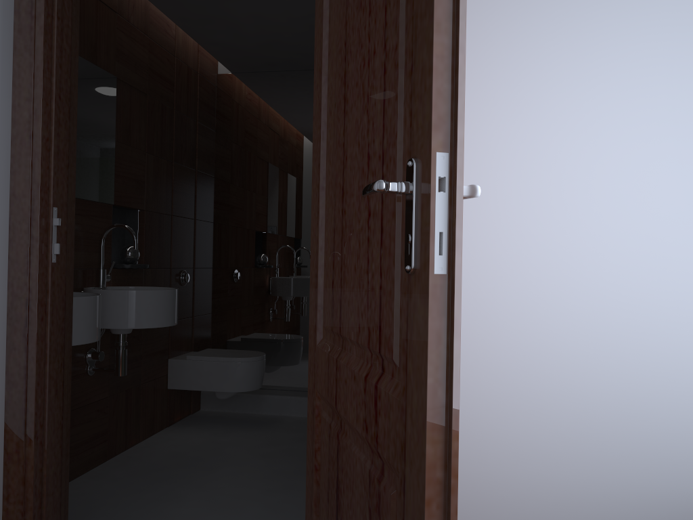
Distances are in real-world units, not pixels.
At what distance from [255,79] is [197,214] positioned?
3.41ft

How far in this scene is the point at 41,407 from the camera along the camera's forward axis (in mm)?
1470

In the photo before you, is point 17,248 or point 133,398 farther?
point 133,398

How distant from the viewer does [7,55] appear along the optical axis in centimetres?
153

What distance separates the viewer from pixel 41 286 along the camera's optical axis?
1464 millimetres

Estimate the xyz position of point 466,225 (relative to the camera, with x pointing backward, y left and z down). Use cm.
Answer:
(-132, -26, -8)

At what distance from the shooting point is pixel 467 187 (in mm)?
734

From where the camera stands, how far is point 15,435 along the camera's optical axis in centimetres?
145

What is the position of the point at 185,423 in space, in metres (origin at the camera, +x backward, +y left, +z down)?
(-3.69, 0.99, 1.01)

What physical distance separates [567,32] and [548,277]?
526 mm

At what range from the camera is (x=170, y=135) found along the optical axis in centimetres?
357

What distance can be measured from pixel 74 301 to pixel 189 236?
1807mm

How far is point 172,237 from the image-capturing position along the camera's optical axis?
3.60m

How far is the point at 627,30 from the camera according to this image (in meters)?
1.27

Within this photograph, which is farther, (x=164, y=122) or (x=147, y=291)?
(x=164, y=122)

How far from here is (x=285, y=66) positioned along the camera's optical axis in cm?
405

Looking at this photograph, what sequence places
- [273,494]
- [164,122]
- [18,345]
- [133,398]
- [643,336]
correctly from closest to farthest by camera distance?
[643,336] → [18,345] → [273,494] → [133,398] → [164,122]

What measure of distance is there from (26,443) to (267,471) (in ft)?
5.19

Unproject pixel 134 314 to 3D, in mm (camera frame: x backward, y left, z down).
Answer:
(-2589, 915, 235)

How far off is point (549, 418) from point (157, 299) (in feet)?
6.14

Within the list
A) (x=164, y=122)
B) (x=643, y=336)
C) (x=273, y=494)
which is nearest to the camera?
(x=643, y=336)

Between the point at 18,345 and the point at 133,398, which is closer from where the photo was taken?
the point at 18,345

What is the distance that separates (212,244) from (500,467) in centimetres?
321
